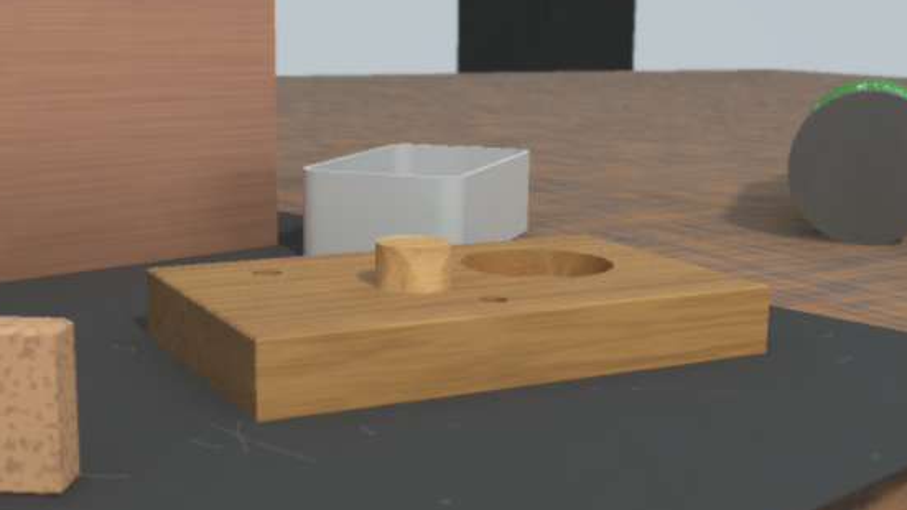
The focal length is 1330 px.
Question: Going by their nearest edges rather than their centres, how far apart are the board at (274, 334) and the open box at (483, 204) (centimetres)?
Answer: 3.6

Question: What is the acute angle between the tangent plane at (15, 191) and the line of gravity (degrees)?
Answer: 0

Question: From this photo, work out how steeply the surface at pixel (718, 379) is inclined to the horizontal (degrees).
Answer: 0

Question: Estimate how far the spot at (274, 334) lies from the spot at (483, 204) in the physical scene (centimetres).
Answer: 15.1

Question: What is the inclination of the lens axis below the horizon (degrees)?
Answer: 10

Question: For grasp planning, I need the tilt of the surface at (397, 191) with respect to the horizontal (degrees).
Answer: 90

